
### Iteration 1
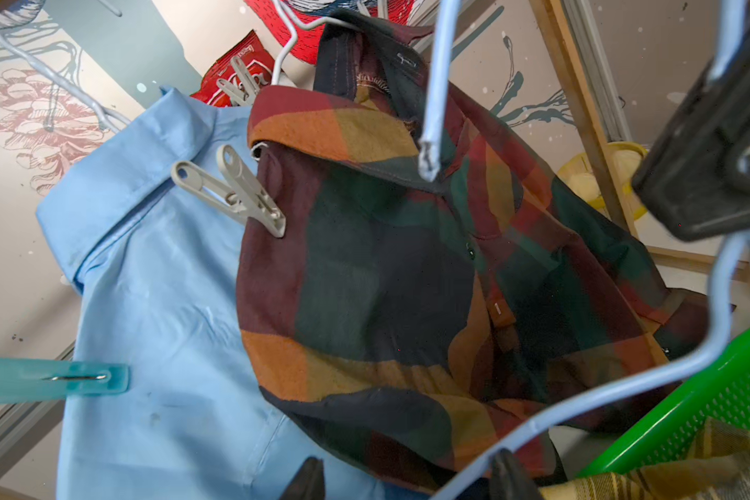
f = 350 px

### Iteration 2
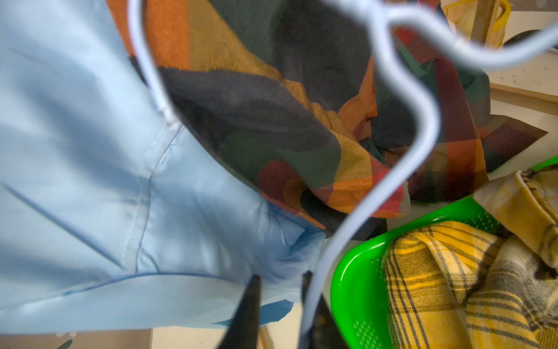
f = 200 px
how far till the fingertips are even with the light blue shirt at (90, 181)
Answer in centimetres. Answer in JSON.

{"estimate_cm": 1.4}

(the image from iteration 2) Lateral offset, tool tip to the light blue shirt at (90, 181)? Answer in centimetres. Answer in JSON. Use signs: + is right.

{"right_cm": -8.4}

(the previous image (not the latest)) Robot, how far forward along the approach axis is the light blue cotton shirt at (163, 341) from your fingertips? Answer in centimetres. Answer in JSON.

{"estimate_cm": 9.0}

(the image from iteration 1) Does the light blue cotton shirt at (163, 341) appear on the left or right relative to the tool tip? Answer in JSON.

{"estimate": "left"}

